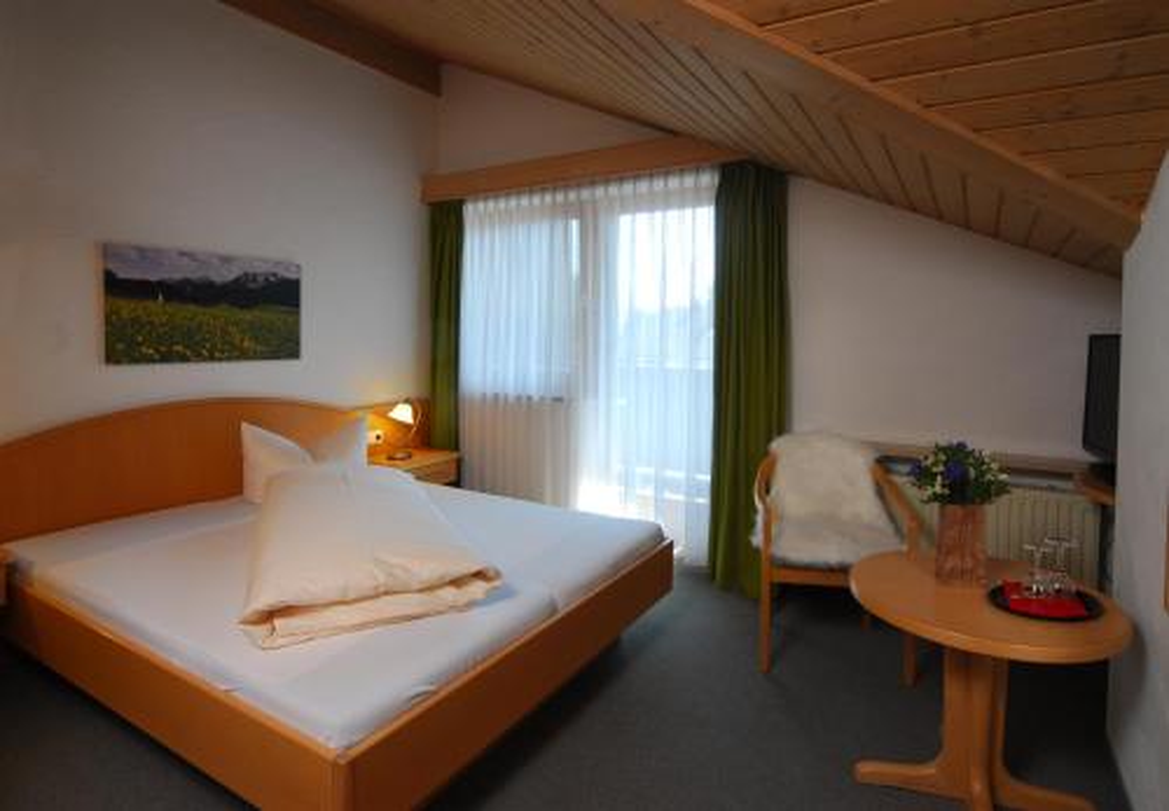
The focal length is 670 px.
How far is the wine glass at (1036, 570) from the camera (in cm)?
197.4
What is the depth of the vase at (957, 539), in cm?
208.8
